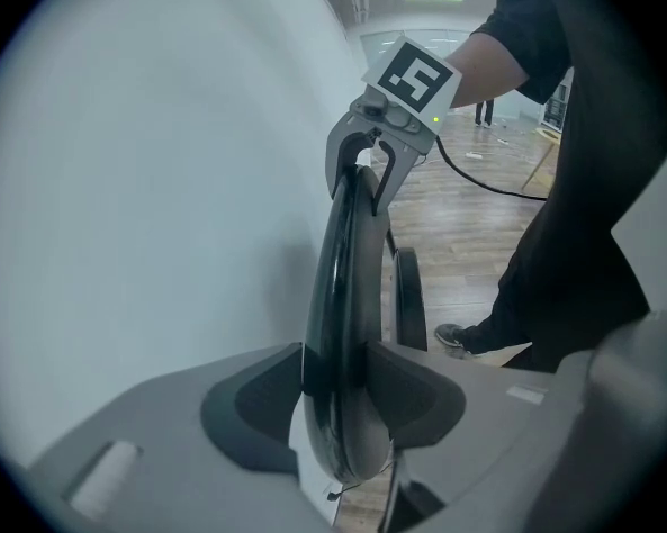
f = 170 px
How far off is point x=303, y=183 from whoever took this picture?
Close to 34.6cm.
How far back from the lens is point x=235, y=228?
Depth: 21.0cm.
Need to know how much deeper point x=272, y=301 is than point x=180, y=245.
10.3cm, approximately.
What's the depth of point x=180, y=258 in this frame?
Looks like 14.4cm.
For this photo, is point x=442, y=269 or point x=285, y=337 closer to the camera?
Point x=285, y=337, it seems.
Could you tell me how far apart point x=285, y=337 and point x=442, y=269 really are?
I'd say 111.1cm.
